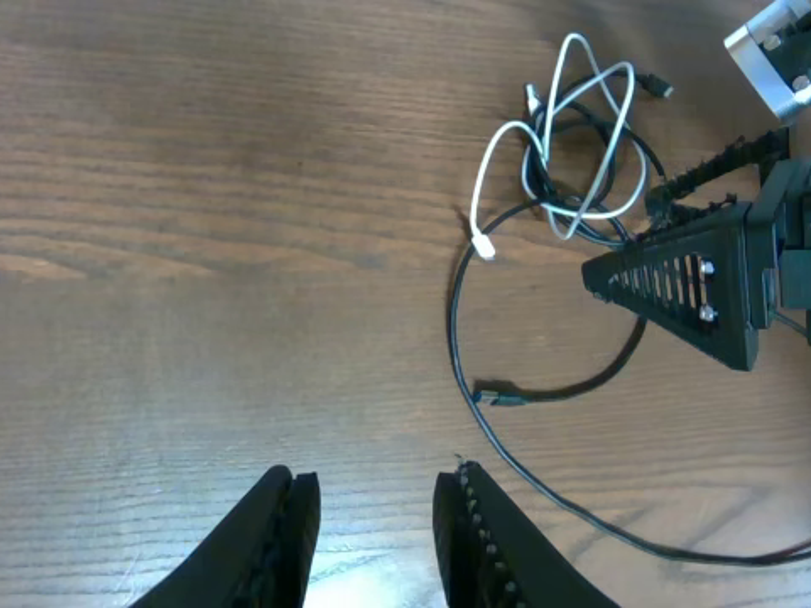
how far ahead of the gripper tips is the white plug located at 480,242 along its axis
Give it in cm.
28.4 cm
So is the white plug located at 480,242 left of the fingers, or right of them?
right
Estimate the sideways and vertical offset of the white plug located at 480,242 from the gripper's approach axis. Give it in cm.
7.0 cm right; 5.5 cm down
